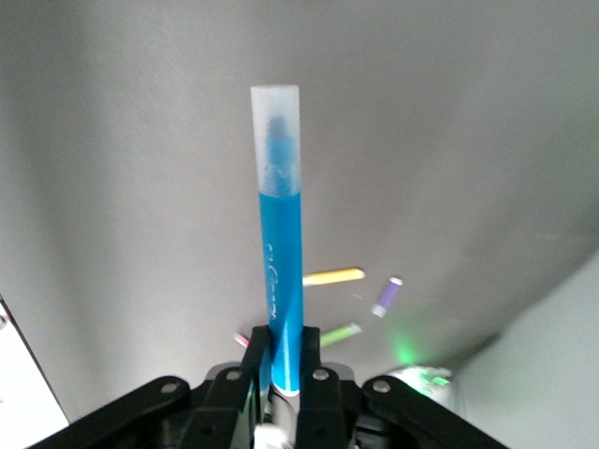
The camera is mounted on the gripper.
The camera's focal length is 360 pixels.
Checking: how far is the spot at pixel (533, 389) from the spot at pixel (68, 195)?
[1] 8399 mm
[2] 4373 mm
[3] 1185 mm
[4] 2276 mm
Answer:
[3]
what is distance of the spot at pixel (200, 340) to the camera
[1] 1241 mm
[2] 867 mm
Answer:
[2]
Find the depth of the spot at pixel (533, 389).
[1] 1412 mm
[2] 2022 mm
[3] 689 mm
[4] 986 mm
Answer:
[4]
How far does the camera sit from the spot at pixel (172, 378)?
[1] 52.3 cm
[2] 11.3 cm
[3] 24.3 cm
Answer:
[2]
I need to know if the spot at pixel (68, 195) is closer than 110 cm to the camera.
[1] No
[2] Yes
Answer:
[2]
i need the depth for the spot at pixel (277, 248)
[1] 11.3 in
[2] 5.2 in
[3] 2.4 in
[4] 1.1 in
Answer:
[2]
